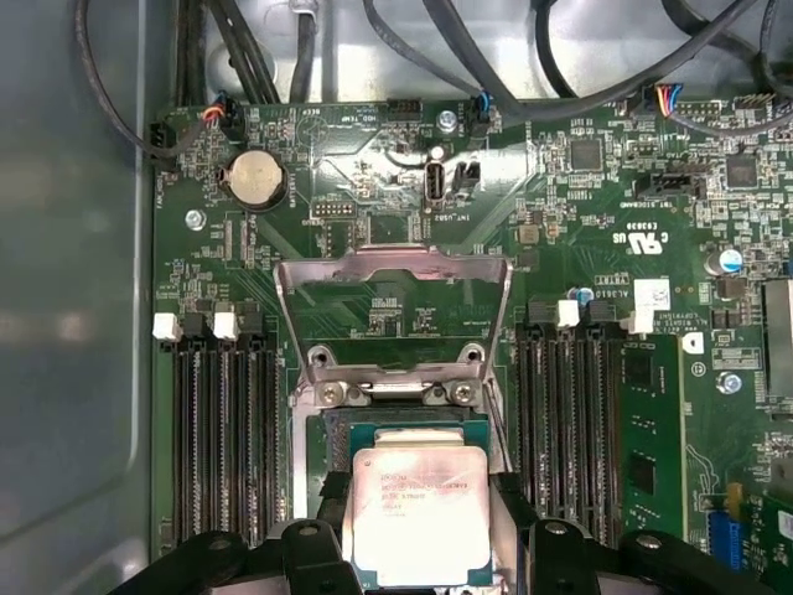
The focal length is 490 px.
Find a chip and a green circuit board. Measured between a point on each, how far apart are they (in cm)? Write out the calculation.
Chip: pixel (585, 151), depth ≈ 18.2 cm
Green circuit board: pixel (571, 201), depth ≈ 18.2 cm
Difference across the image ≈ 1.9 cm
Depth difference = 18.2 − 18.2 = 0.0 cm
Straight-line distance = √(difference across the image² + depth difference²) = √(1.9² + 0.0²) = 1.9 cm
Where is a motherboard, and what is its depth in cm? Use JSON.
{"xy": [596, 259], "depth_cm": 18.1}
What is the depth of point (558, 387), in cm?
17.5
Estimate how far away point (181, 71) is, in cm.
20.0
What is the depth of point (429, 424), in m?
0.17
